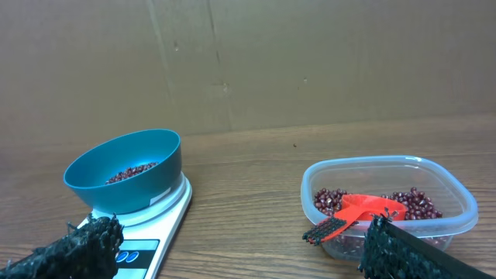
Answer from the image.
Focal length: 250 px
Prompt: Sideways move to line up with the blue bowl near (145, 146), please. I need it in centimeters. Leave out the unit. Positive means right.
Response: -18.5

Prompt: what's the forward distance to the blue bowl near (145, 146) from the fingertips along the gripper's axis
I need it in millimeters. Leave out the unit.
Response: 333

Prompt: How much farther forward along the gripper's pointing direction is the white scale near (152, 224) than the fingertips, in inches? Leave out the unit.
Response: 7.5

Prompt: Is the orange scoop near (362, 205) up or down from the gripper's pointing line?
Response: down

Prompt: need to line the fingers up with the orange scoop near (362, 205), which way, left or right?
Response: right

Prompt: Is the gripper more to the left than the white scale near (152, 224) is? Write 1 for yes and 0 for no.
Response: 0

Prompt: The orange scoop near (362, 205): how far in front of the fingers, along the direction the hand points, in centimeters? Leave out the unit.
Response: 14.2

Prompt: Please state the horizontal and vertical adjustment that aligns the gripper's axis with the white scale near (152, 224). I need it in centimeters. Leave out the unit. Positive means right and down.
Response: [-13.0, 17.9]

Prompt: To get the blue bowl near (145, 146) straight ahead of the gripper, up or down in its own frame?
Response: down

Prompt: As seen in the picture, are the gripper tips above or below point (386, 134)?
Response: below

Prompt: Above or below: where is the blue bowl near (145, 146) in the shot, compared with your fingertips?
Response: above

